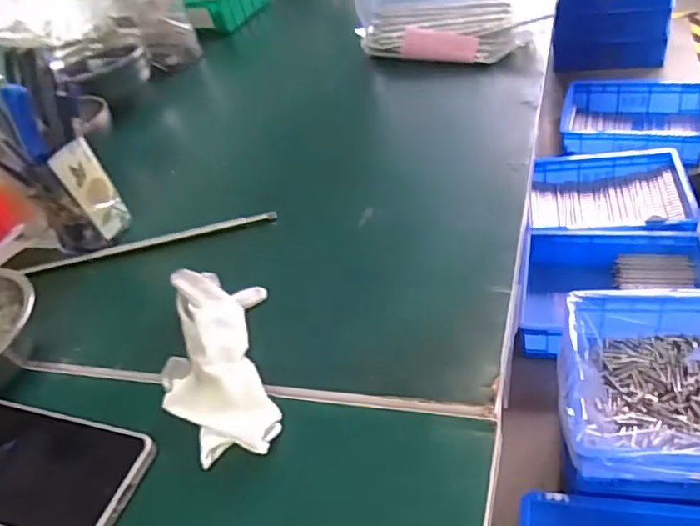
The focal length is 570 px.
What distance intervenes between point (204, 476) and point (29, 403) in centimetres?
17.5

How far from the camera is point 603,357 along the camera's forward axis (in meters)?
0.903

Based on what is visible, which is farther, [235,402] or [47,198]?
[47,198]

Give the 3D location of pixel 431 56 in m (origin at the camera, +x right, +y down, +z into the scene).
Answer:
(0.098, -0.243, 0.676)

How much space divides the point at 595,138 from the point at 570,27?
42.2 cm

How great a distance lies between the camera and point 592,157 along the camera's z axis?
4.874 feet

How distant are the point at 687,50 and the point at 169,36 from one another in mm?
1664

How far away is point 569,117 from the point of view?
5.333 feet

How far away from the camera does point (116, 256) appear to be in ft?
1.941

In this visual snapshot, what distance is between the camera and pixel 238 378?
0.400 m

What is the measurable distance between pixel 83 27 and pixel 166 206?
0.410 metres

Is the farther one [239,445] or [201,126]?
[201,126]

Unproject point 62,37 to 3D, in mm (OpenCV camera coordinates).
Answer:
(-460, -363, 1010)

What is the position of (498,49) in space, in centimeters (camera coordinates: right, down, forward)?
(17.3, -24.5, 64.9)

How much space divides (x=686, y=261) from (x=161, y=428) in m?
1.169

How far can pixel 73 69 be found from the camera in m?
0.773

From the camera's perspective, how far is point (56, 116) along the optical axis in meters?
0.505

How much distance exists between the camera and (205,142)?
844 mm

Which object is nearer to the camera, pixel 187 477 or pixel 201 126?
pixel 187 477

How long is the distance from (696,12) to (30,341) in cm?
201.6

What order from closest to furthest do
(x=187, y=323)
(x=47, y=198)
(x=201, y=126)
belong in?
(x=187, y=323)
(x=47, y=198)
(x=201, y=126)

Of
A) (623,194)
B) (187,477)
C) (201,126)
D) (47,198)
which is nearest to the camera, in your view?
(187,477)

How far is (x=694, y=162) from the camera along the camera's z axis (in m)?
1.377
